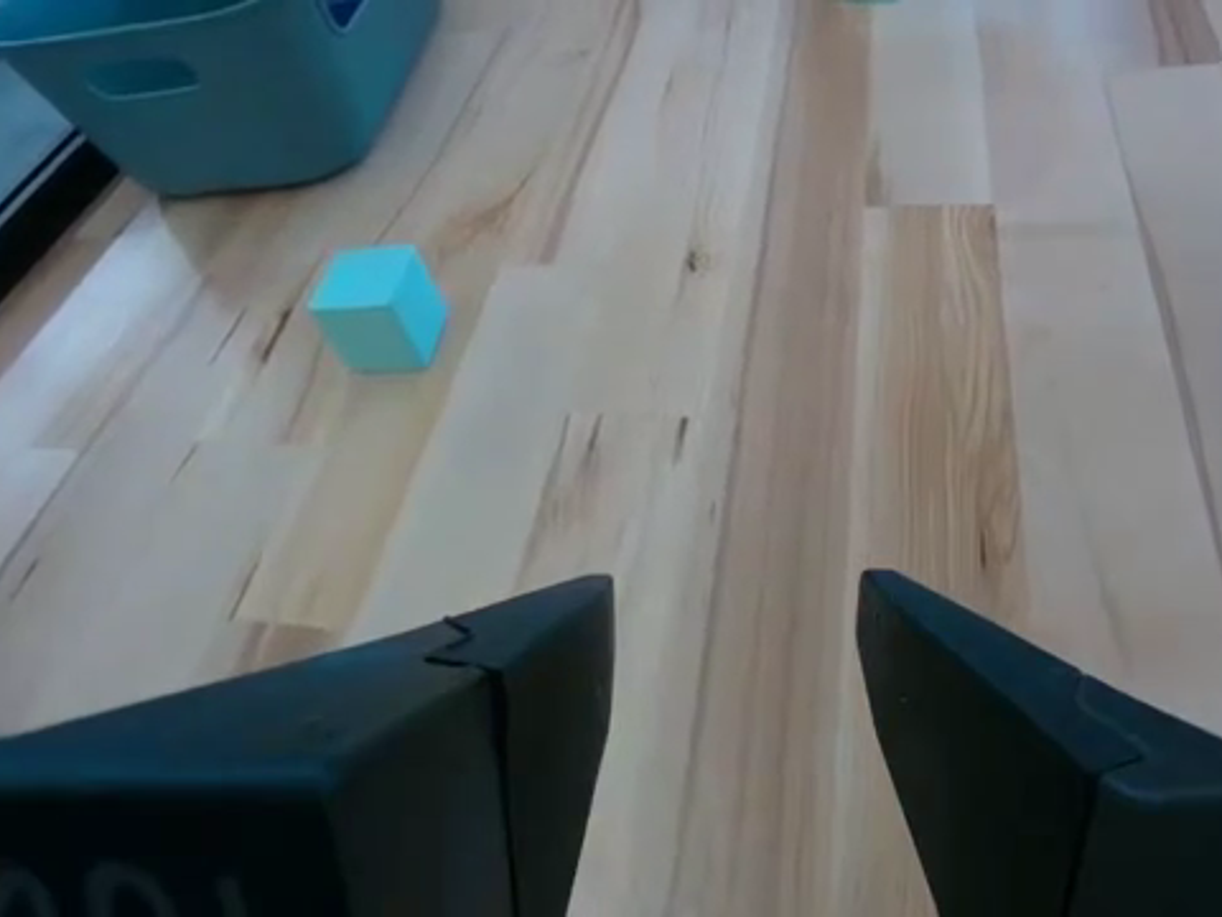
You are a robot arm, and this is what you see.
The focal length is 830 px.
<question>For the teal bin located at <232, 92> to come late in a sideways sweep across the picture, which side should the sweep start on, right or left?</question>
<answer>right</answer>
<question>Would the centre of the photo get closer to the little cyan cube located at <380, 309> if the little cyan cube located at <380, 309> were nudged slightly rightward?</question>
<answer>yes</answer>
